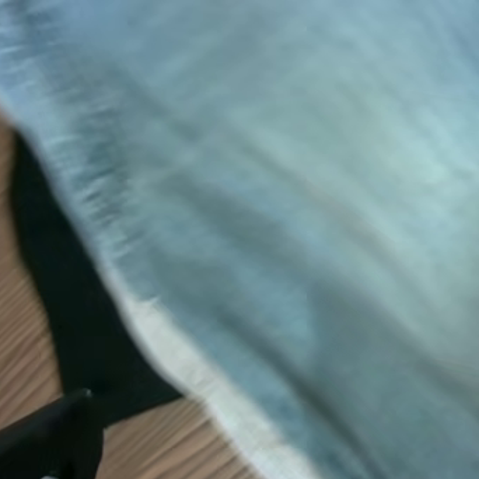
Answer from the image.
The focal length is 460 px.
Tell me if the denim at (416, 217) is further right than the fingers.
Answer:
yes
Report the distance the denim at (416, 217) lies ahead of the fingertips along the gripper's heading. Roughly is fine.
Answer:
0.14 metres
